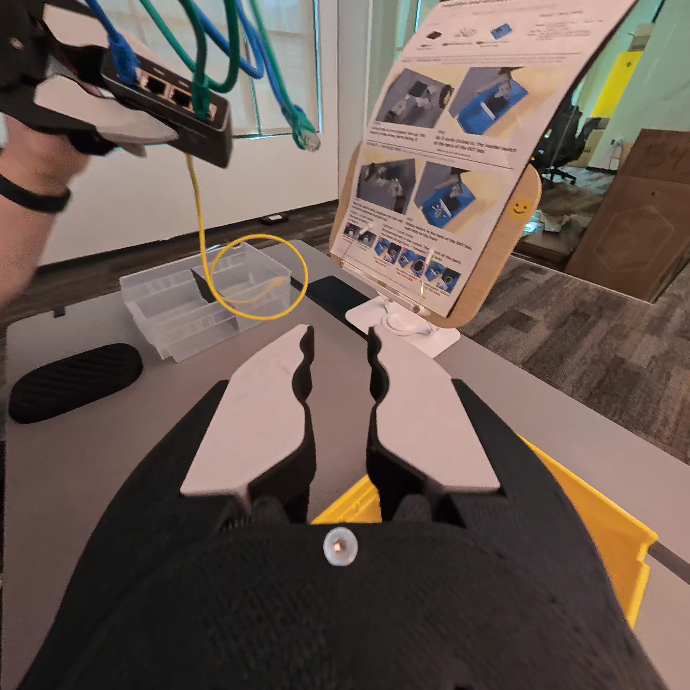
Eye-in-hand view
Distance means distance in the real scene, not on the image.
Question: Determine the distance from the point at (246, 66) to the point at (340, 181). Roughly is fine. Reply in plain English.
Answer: About 377 centimeters apart.

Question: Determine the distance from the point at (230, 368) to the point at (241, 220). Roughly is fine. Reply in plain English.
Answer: About 295 centimeters apart.

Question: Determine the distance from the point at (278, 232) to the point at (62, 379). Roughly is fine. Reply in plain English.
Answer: About 277 centimeters apart.

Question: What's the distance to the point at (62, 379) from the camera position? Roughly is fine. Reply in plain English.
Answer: It's roughly 50 centimeters from the lens.

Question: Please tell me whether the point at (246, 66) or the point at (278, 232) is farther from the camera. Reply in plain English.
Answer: The point at (278, 232) is further away.

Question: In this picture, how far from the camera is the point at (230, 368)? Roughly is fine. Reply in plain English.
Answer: I'd estimate 55 centimeters.

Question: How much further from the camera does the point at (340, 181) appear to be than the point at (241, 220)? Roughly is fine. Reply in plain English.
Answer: About 50 centimeters further away.

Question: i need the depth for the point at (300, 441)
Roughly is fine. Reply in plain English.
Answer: The point at (300, 441) sits about 7 centimeters away.

